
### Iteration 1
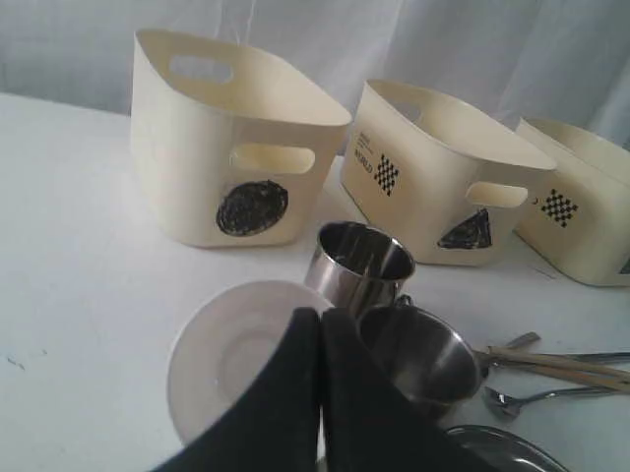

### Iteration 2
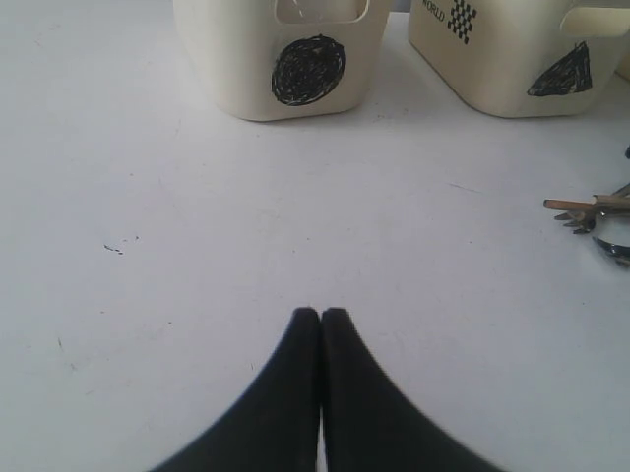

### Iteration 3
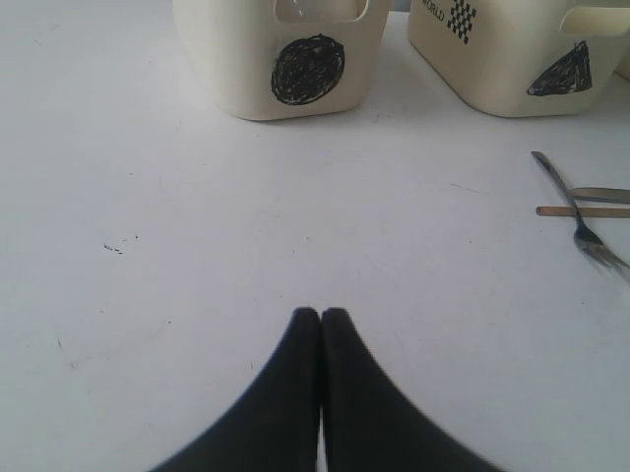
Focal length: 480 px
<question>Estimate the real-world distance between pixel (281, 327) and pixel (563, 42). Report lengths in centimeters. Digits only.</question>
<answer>36.6</answer>
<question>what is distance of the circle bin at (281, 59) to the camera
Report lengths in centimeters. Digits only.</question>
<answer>39.3</answer>
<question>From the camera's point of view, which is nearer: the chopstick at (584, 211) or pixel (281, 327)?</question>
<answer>pixel (281, 327)</answer>
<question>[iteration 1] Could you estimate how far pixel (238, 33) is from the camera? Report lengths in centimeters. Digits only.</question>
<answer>70.5</answer>
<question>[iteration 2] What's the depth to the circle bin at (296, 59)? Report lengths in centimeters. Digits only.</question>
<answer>39.8</answer>
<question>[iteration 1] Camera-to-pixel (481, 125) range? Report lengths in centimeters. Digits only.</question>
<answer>66.2</answer>
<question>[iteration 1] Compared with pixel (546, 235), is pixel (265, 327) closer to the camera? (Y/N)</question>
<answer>Y</answer>
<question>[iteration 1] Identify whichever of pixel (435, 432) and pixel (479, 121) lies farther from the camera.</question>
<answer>pixel (479, 121)</answer>
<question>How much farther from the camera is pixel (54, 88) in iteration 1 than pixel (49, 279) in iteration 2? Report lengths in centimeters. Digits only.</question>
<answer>41.7</answer>
